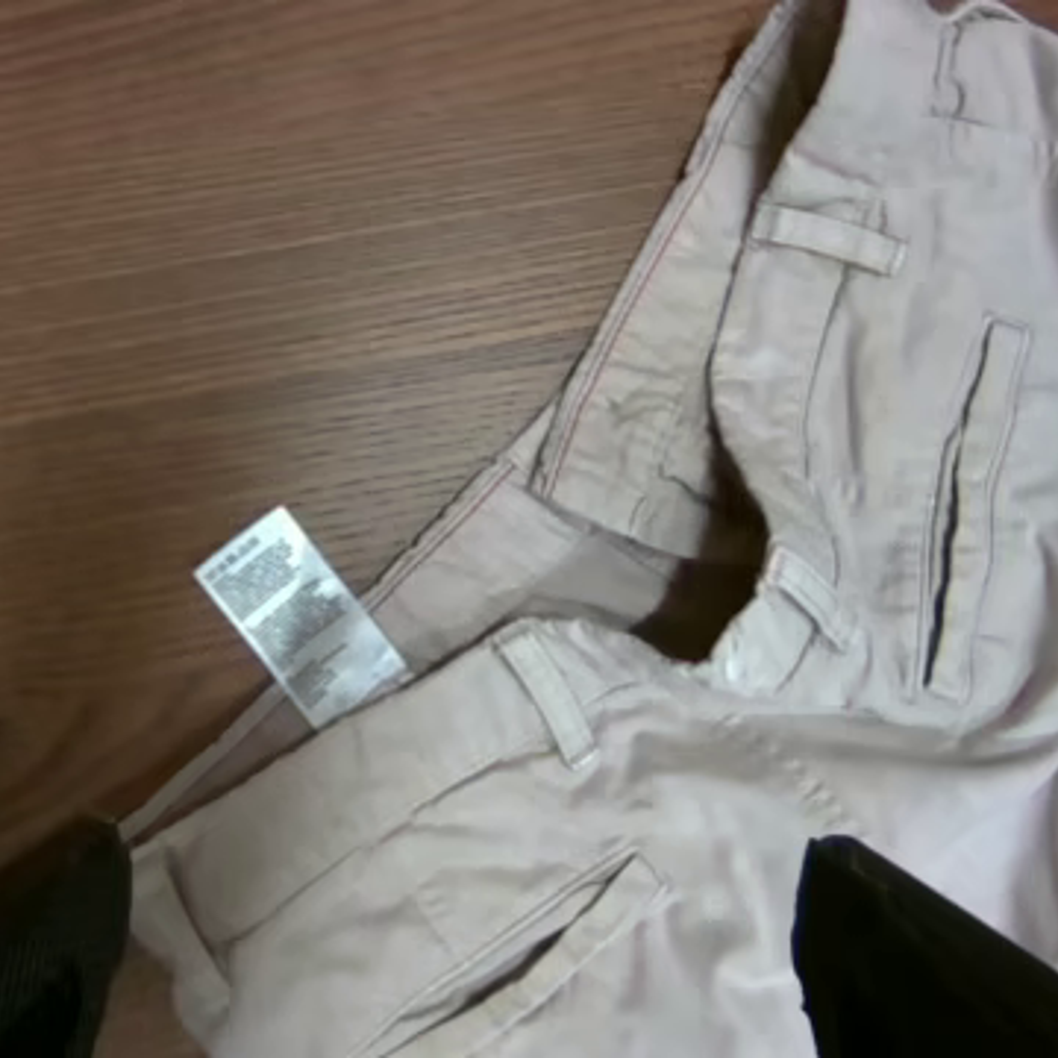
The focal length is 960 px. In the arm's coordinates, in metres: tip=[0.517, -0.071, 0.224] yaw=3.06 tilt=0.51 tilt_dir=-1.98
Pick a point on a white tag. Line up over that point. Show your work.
White tag: pixel (292, 606)
Going straight down, the gripper lands at: (344, 651)
Error right in the picture ≈ -0.017 m
Error up in the picture ≈ 0.015 m
Picture right, in the arm's axes = (cos(yaw), sin(yaw)) = (cos(3.06), sin(3.06)) = (-0.997, 0.082)
Picture up, in the arm's axes = (-sin(yaw), cos(yaw)) = (-0.082, -0.997)
Move = error right × picture right + error up × picture up = -0.017 × (-0.997, 0.082) + 0.015 × (-0.082, -0.997) = (0.016, -0.016) m
Target = tip + move = (0.517, -0.071) + (0.016, -0.016) = (0.533, -0.087) m
Distance to move = √(0.016² + (-0.016)²) = 0.023 m
Already lined up (within 0.02 m)? 0.023 ≥ 0.02, so no
